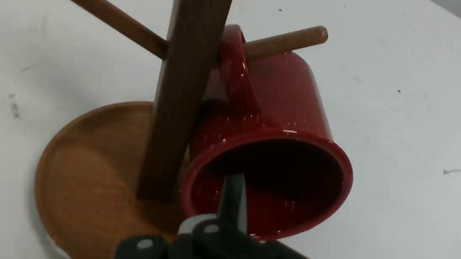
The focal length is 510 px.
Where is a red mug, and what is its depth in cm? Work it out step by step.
Pixel: (262, 129)
Edge pixels: (199, 116), (350, 163)
Apparent size = √((350 − 199)² + (163 − 116)²) = 158 px
Actual size ≈ 8.9 cm
Distance = focal length × actual size ÷ apparent size = 510 × 8.9 ÷ 158 = 28.7 cm
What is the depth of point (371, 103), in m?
0.501
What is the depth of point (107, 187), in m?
0.342
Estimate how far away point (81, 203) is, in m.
0.329
